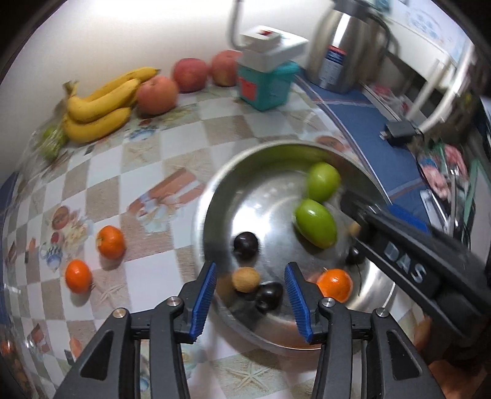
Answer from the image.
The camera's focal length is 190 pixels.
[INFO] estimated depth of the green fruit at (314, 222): 17.5 centimetres
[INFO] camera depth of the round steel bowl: 21.6 centimetres
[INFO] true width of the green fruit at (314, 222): 3.6 centimetres
